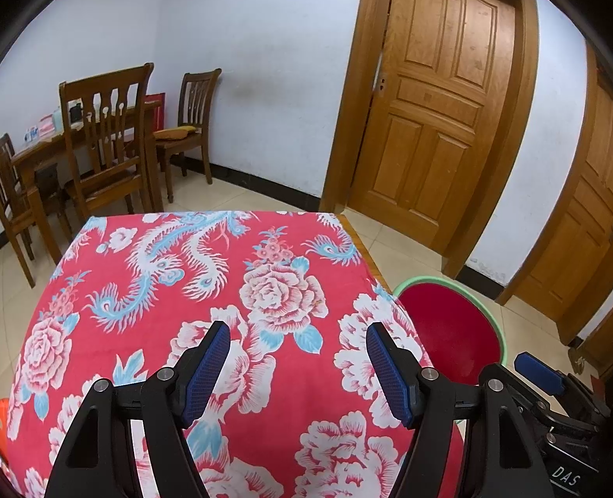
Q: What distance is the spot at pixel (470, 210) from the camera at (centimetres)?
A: Roughly 119.6cm from the viewpoint.
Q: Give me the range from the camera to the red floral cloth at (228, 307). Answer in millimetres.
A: About 278mm from the camera.
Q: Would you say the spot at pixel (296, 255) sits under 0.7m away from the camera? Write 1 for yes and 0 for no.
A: 1
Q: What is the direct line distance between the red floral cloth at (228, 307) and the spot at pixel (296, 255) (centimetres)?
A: roughly 14.2cm
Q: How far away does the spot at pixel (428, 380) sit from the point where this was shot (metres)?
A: 0.068m from the camera.
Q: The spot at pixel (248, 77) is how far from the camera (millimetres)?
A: I'd estimate 1294mm.
